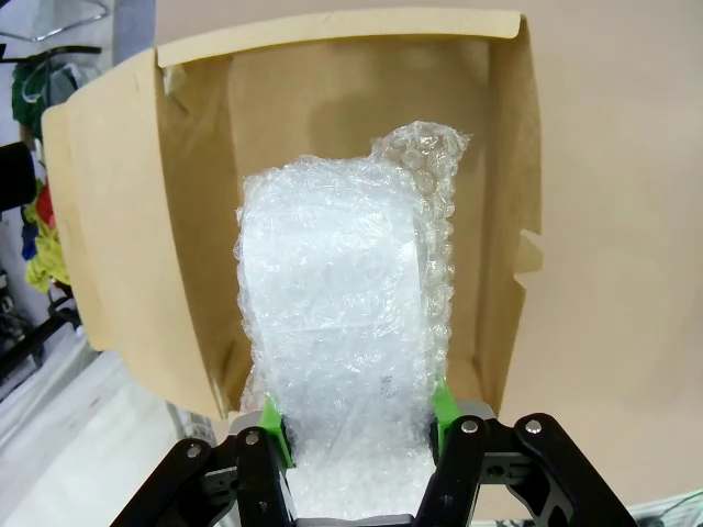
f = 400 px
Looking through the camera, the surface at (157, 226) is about 20.9 centimeters away.
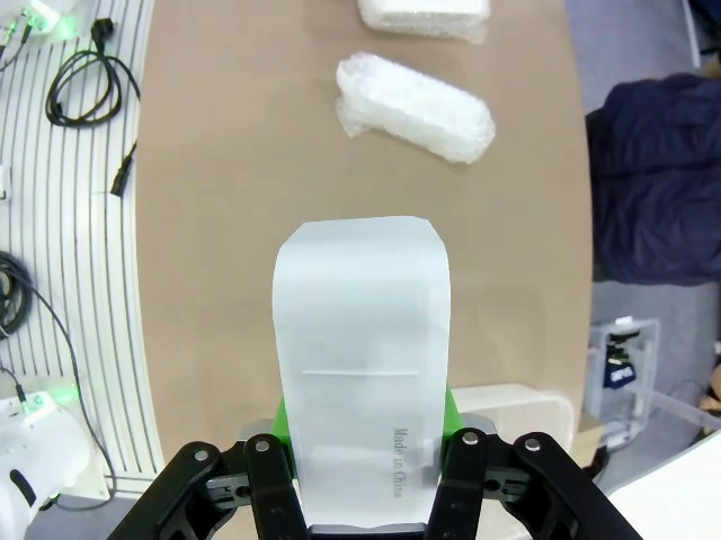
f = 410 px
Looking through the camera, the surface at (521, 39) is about 47.9 centimeters away.
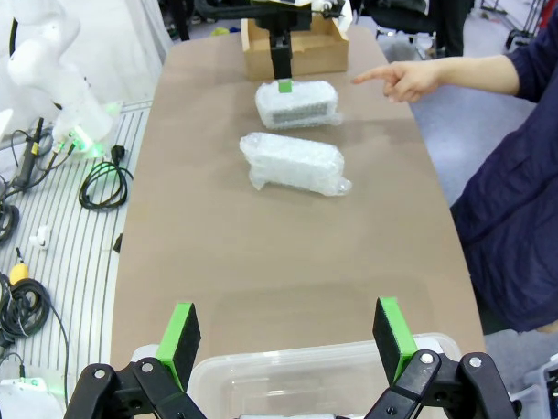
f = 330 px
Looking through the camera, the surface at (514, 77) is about 49.3 centimeters away.
